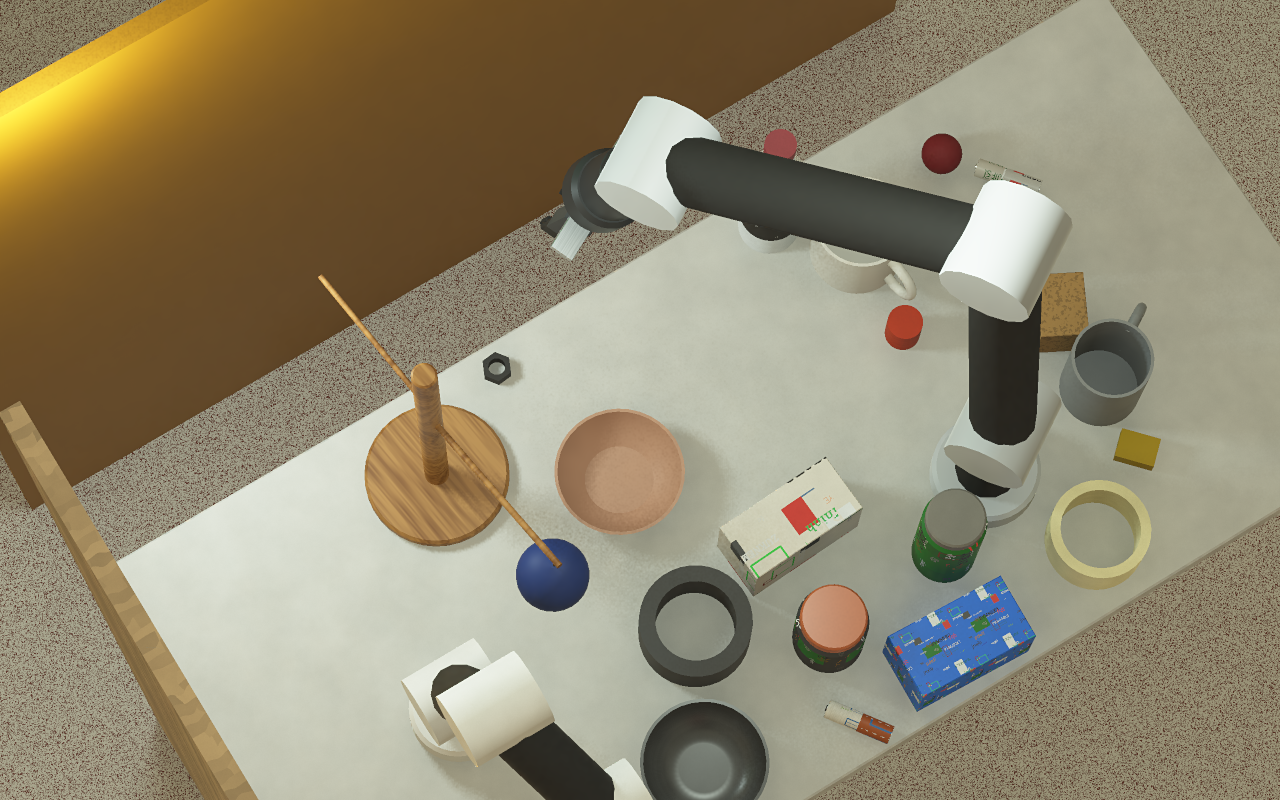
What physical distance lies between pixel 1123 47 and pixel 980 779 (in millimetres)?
934

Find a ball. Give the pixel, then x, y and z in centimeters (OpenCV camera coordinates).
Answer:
[941,153], at (29.2, -23.9, 380.9)

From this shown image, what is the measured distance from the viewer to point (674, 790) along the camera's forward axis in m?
3.666

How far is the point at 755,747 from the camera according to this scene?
3.666 metres

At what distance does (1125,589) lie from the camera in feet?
12.242

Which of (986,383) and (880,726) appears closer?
(986,383)

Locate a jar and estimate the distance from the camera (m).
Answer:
[830, 628], 3.619 m

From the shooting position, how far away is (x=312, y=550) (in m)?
3.729

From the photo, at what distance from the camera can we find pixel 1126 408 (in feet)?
12.248

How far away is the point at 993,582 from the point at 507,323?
103.3 cm

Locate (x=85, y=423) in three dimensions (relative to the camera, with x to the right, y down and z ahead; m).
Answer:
(-0.607, 0.026, 4.300)

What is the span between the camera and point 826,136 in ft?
15.110

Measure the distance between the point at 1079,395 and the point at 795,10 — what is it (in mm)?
873

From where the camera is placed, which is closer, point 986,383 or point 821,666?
point 986,383

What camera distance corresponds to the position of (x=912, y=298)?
3760mm

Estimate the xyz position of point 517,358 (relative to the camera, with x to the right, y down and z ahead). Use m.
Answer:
(-0.118, -0.040, 3.785)

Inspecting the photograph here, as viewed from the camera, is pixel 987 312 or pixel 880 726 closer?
pixel 987 312

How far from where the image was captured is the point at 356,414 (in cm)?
450.3

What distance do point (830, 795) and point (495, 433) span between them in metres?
0.836
